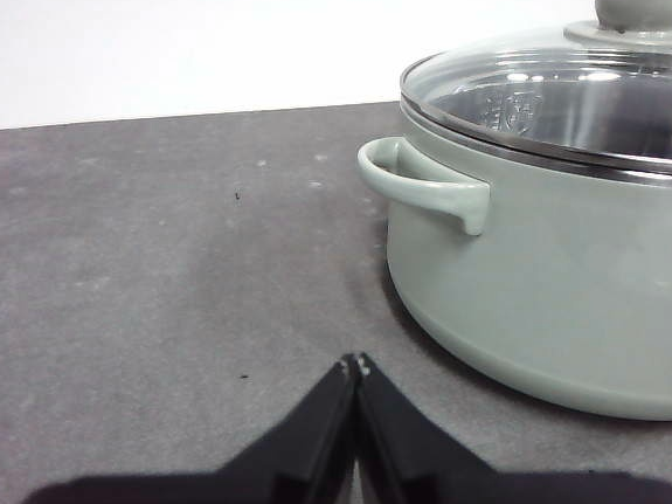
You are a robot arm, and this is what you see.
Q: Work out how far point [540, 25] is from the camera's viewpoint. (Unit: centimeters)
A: Somewhere near 77.4cm.
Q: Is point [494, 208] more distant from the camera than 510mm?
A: no
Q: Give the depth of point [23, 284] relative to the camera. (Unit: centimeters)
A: 38.2cm, roughly.
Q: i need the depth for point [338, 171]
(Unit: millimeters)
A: 548mm, roughly.
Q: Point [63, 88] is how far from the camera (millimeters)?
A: Estimated at 683mm.
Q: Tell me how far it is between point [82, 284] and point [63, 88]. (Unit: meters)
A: They're about 0.411m apart.
